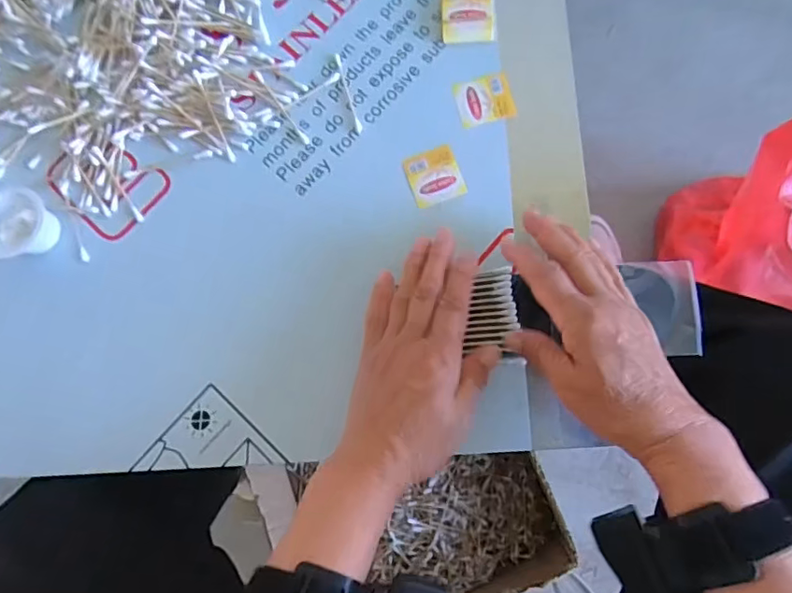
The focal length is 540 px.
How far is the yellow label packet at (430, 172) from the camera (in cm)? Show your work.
Edges: (424, 151), (443, 201)
Physical span: about 4.2 cm
Span in the image = sqrt((443 - 424)^2 + (201 - 151)^2) = 53 px
Distance = focal length * physical span / span in the image = 540 * 4.2 / 53 = 42.8 cm
